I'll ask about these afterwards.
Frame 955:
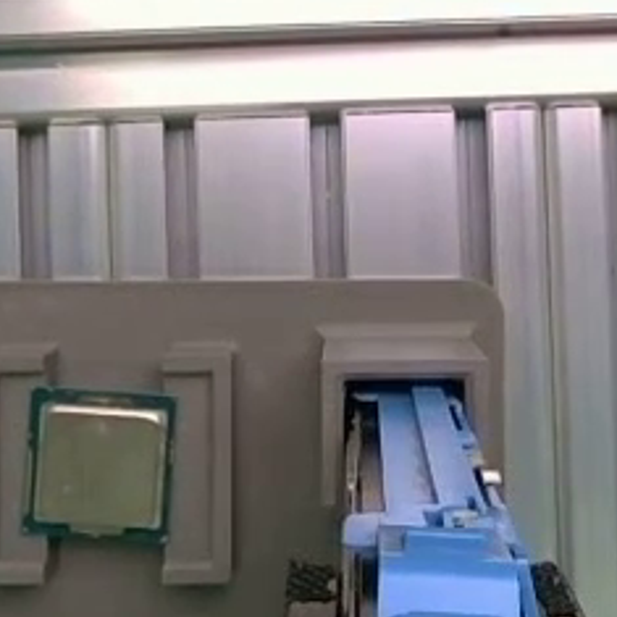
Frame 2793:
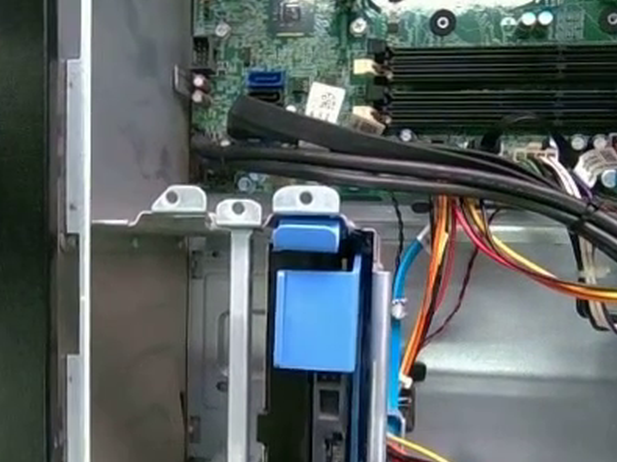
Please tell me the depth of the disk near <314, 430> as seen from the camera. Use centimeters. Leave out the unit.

16.9

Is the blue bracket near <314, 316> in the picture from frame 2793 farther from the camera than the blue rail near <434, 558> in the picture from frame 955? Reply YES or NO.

YES

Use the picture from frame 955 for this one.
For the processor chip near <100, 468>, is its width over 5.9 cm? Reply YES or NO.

NO

